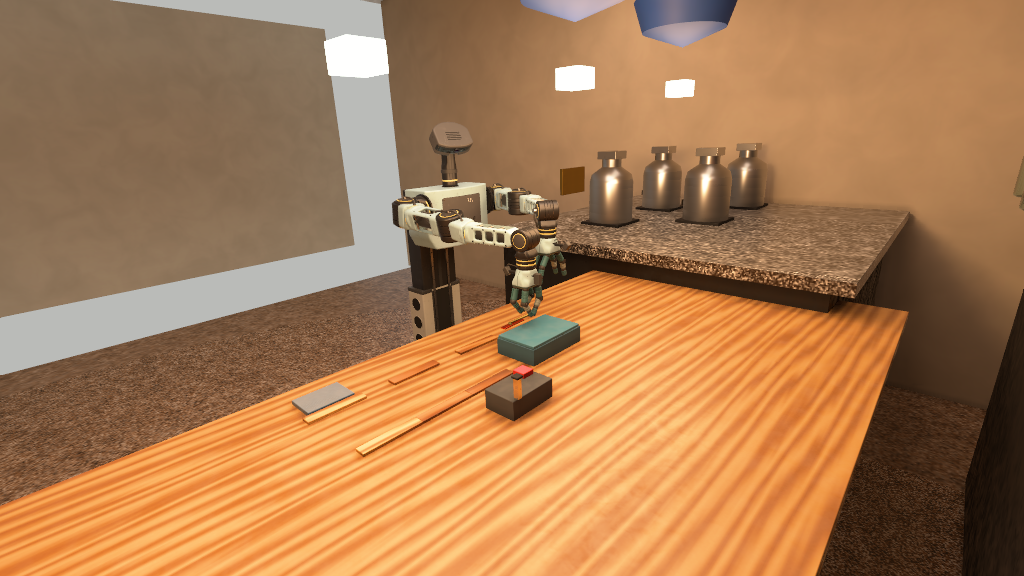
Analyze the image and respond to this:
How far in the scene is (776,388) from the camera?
45.51 inches

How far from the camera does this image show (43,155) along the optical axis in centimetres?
473.9

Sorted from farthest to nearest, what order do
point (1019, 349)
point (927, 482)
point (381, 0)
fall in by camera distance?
point (381, 0) > point (927, 482) > point (1019, 349)

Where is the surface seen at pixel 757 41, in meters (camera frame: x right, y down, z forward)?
(1.497, -1.503, 2.913)

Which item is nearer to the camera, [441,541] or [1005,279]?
[441,541]

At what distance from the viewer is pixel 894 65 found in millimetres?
2521

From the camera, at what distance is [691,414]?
1.06m

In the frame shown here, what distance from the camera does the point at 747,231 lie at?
89.62 inches

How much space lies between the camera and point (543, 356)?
1.33m

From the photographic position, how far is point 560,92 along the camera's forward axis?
12.935ft

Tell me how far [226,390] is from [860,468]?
3616mm

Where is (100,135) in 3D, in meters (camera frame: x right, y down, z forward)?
(-4.327, -1.604, 5.022)

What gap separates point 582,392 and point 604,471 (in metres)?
0.29

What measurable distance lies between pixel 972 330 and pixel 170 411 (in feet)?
15.12

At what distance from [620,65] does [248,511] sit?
361.4 centimetres

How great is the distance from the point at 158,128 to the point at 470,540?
21.101 ft

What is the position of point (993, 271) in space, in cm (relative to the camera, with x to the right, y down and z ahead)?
(248.0, -8.5, 246.0)

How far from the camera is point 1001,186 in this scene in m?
2.37

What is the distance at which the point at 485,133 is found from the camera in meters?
4.62

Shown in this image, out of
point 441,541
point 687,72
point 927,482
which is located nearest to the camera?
point 441,541

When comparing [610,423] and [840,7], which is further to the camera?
[840,7]

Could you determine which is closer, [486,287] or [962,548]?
[962,548]

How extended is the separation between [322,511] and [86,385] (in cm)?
358.4
